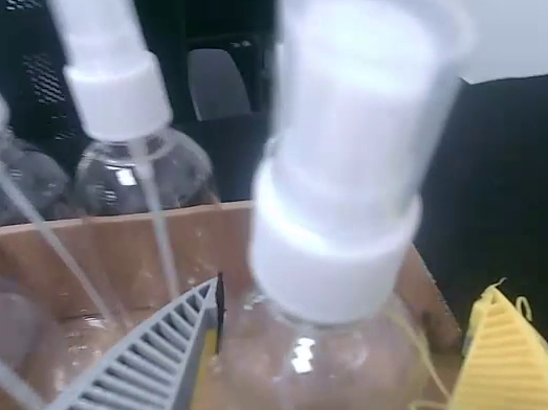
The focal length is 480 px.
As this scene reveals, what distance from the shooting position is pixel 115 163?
136mm

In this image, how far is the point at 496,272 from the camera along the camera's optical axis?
247 millimetres

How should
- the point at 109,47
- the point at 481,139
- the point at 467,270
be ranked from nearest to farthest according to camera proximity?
the point at 109,47
the point at 467,270
the point at 481,139

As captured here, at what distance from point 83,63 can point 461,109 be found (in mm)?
354

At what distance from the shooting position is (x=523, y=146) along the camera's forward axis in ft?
1.14

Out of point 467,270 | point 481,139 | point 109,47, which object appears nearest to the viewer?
point 109,47

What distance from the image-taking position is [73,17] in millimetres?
113

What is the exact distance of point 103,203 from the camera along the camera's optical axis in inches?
5.68

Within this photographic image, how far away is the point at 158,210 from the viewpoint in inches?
5.72

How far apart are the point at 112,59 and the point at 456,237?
21.5cm

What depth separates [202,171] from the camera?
0.493 feet

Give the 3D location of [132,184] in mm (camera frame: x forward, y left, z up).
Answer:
(139, 41, 6)

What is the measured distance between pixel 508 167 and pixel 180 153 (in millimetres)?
262

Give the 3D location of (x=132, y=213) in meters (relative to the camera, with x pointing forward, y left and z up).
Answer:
(0.147, 0.043, -0.003)

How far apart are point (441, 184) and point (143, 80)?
23.9 centimetres

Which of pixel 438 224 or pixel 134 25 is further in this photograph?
pixel 438 224

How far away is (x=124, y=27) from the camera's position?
0.12 meters

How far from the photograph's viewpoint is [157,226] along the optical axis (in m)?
0.15

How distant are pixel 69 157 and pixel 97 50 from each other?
0.27m

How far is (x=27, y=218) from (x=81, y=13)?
0.223ft

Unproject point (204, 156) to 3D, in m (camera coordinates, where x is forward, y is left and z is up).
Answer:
(0.154, 0.022, 0.016)

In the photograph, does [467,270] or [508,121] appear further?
[508,121]

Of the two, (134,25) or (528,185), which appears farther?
(528,185)
